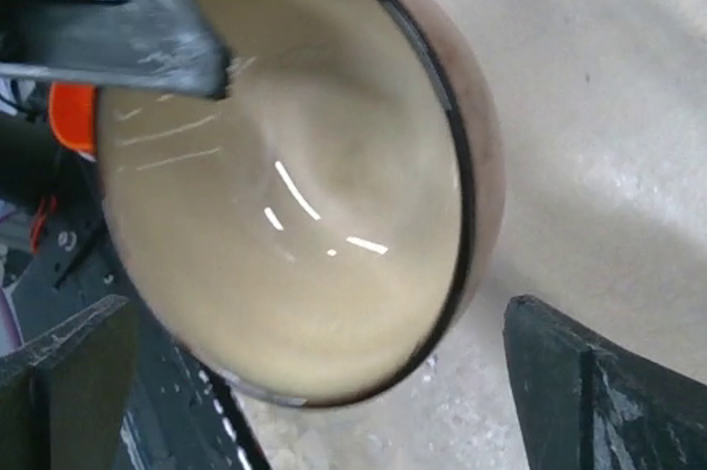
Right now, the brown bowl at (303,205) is 2.4in from the gripper tips.
